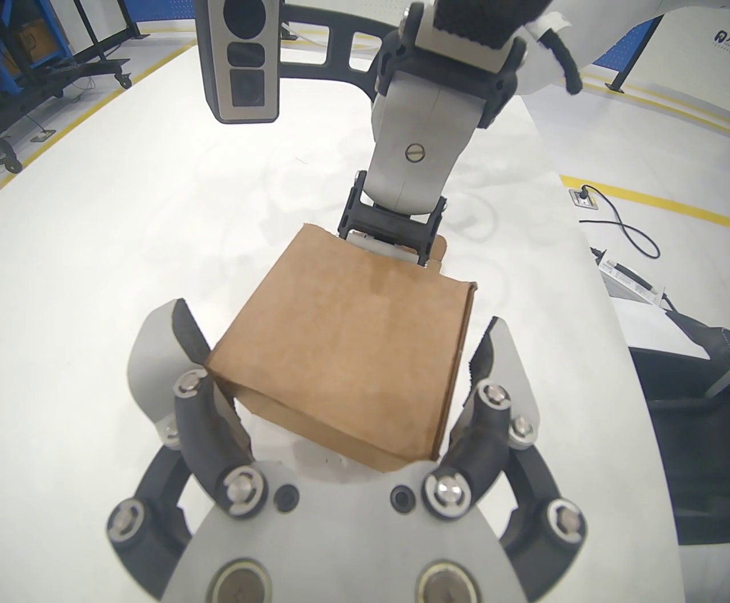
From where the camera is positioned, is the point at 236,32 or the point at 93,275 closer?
the point at 236,32

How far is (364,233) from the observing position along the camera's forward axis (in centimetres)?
14.4

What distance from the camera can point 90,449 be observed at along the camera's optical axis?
0.460 ft

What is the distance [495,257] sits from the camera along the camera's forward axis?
238 mm

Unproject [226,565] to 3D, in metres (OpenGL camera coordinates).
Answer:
(-0.022, -0.047, -0.047)

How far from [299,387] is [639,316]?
0.75 meters

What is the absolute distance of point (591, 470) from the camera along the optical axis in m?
0.15

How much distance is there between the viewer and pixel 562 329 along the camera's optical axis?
0.20 m

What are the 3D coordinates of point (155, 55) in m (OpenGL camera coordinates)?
(-1.626, 2.114, -2.091)

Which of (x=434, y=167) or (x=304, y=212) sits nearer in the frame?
(x=434, y=167)

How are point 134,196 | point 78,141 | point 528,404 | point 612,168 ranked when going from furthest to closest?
point 612,168
point 78,141
point 134,196
point 528,404

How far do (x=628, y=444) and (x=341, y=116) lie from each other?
42.8cm

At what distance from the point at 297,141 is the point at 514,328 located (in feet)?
0.97

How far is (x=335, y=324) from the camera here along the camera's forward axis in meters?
0.11

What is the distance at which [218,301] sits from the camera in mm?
196

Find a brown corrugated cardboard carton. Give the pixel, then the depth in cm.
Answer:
(366, 296), 12.1 cm

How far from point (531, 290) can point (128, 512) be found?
26.9 cm

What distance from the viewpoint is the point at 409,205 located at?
137mm
